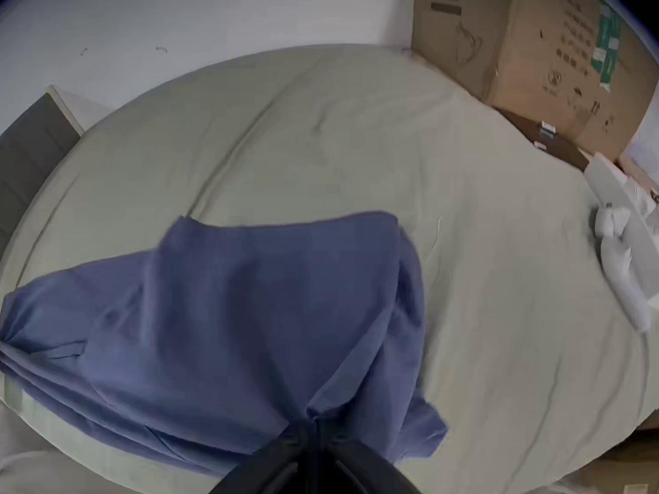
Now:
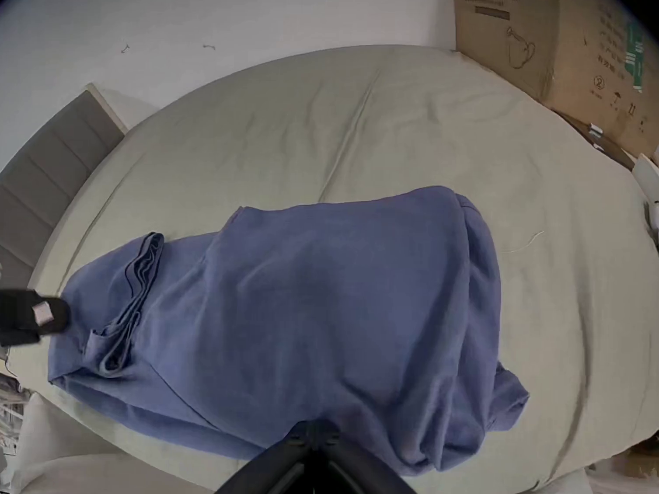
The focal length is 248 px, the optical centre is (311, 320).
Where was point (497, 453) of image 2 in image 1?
hidden
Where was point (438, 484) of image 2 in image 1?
hidden
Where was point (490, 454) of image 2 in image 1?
hidden
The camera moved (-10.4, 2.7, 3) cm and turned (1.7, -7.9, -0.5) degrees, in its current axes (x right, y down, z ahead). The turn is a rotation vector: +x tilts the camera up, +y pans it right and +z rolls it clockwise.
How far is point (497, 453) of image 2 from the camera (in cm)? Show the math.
Match in image 1: hidden, so can't triangulate
Depth by eye ≈ 10.1 cm
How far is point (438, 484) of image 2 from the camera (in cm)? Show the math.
Match in image 1: hidden, so can't triangulate
Depth by eye ≈ 10.6 cm
